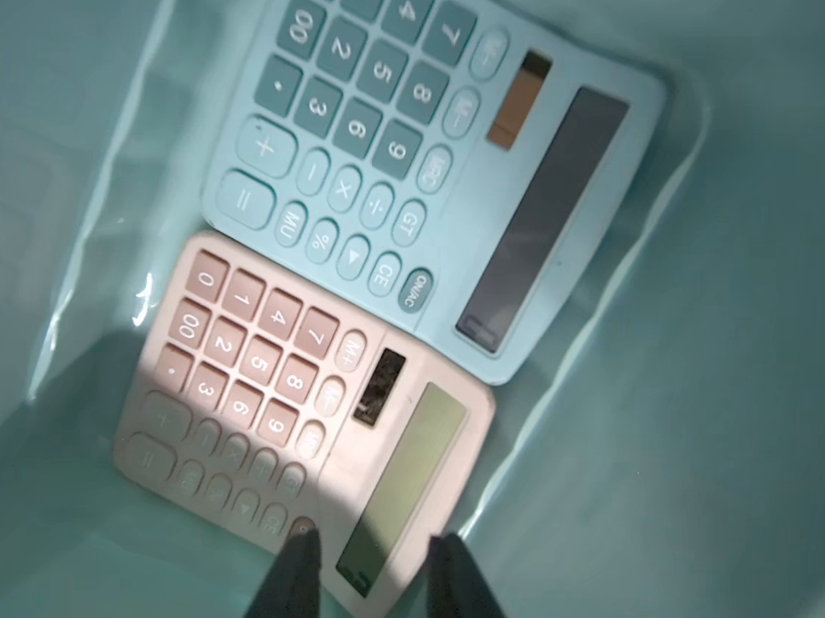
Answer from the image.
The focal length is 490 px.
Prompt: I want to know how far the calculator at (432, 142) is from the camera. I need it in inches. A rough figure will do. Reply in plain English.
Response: 7 inches from the camera.

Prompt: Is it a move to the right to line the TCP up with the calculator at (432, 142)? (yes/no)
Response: yes

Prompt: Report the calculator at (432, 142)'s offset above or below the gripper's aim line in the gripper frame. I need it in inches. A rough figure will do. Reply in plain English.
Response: Should be 2 inches up.

